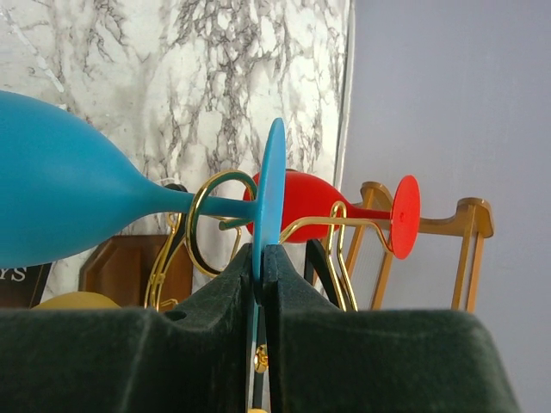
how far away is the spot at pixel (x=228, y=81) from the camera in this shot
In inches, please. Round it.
The camera is 20 in from the spot at pixel (x=228, y=81).
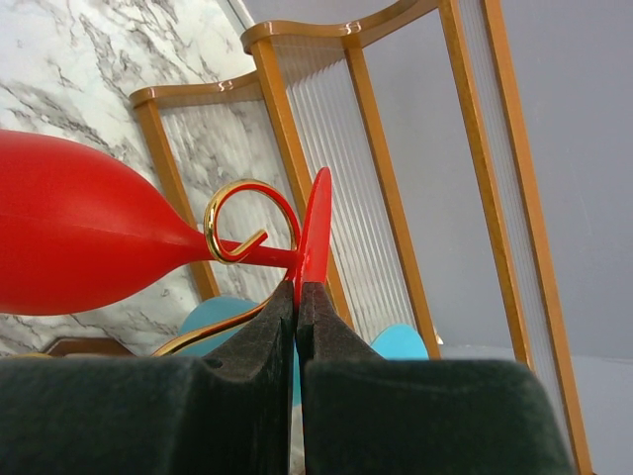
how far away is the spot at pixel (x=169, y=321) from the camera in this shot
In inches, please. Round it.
The camera is 16 in from the spot at pixel (x=169, y=321).
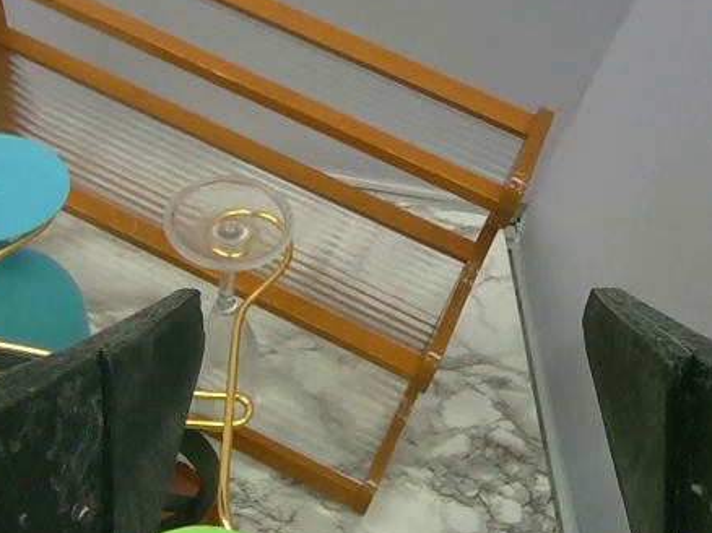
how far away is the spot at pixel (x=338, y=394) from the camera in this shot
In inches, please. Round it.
The camera is 24 in from the spot at pixel (x=338, y=394).
